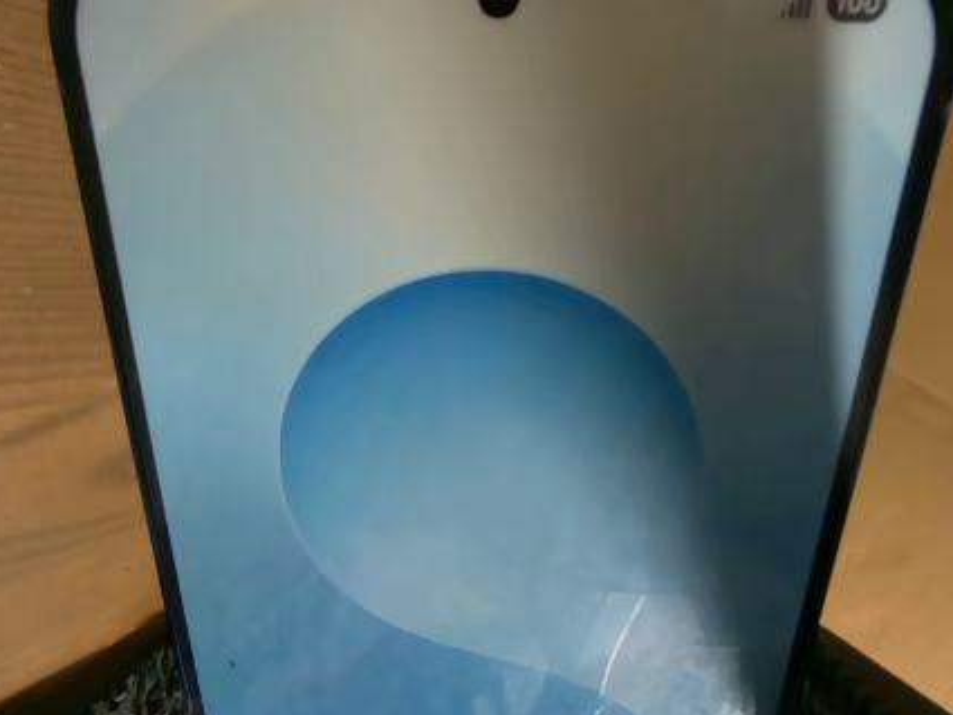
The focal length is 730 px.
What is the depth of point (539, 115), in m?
0.066
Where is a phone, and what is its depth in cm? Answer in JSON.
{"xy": [505, 234], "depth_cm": 7.0}
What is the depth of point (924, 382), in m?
0.776
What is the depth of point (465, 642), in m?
0.089
